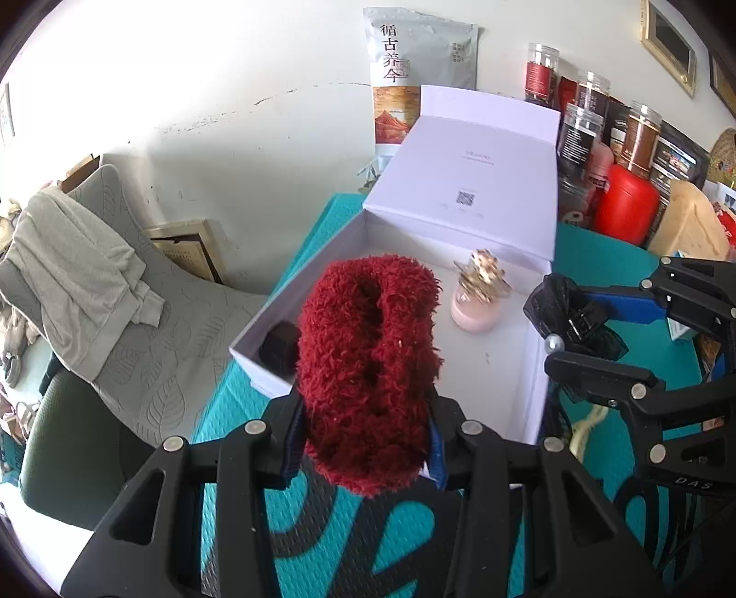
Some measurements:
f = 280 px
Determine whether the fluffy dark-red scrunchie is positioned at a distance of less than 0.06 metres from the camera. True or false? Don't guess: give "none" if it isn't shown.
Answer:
False
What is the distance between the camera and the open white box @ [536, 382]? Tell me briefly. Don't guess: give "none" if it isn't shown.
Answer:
About 0.184 metres.
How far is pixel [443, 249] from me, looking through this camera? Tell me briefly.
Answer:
0.311 metres.
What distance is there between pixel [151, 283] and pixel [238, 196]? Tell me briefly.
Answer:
Roughly 0.330 metres in a straight line.
